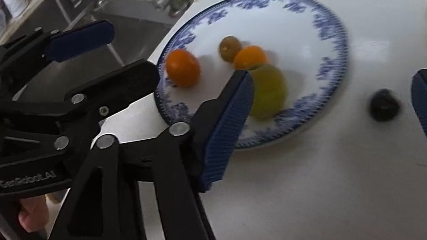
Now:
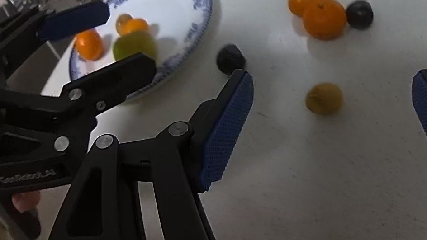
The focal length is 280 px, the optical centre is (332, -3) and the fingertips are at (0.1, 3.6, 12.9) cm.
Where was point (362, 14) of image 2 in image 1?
out of view
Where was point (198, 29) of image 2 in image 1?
[335, 66]
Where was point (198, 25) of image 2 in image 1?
[333, 60]
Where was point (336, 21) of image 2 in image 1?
out of view
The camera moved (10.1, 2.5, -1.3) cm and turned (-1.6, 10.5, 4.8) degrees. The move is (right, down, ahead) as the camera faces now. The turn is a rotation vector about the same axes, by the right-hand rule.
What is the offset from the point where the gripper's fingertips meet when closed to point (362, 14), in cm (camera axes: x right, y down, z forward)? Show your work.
Same point in image 1: out of view, so can't triangulate
Depth by eye: about 26.1 cm
Right of the camera = (x - centre x) * depth / focal length = (362 - 332) * 26.1 / 280 = 2.8 cm
Down from the camera = (y - centre y) * depth / focal length = (14 - (-3)) * 26.1 / 280 = 1.6 cm
From the fingertips = (right, down, depth) - fingertips = (2.8, 1.6, 26.1) - (0.1, 3.6, 12.9) = (2.7, -2.0, 13.2) cm
Between the fingers? no
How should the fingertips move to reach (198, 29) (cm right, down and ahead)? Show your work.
Same point in image 1: (335, 66)
Lens distortion: too large to triangulate
Depth by eye: about 26.8 cm
Right of the camera: about -14.0 cm
Down from the camera: about 3.4 cm
From the fingertips = (right, down, depth) - fingertips = (-14.0, 3.4, 26.8) - (0.1, 3.6, 12.9) = (-14.1, -0.2, 13.9) cm
Between the fingers? no
